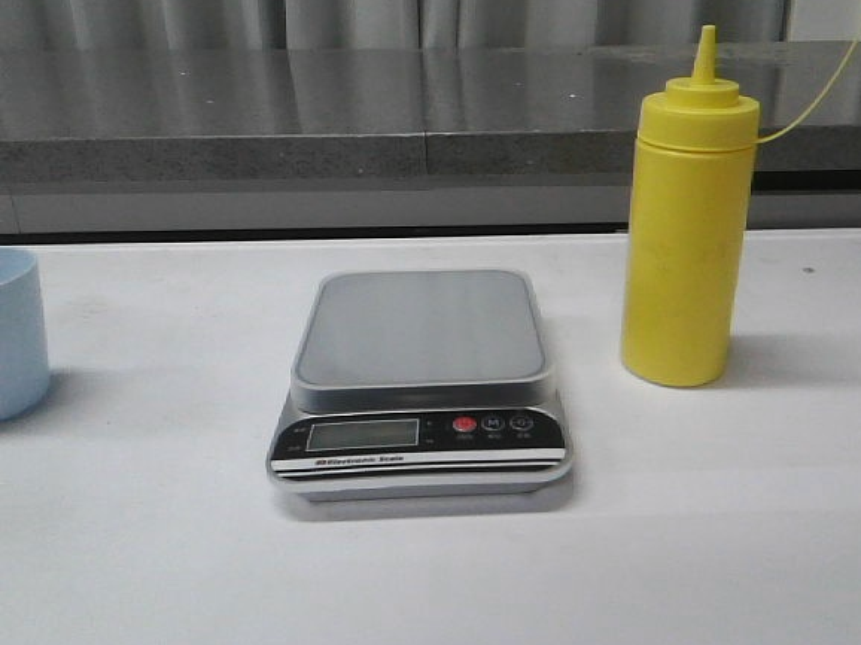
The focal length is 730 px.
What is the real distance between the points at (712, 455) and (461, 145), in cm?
35.8
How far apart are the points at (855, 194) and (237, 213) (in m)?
0.565
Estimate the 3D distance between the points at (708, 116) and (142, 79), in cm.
116.9
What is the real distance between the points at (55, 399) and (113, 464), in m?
0.083
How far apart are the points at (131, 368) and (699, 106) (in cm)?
36.9
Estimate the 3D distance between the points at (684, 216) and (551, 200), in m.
0.284
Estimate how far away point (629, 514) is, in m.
0.337
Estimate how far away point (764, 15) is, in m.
1.201
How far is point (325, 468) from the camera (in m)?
0.340
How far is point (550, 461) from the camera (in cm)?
34.1
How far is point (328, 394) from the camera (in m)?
0.378
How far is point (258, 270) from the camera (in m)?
0.595
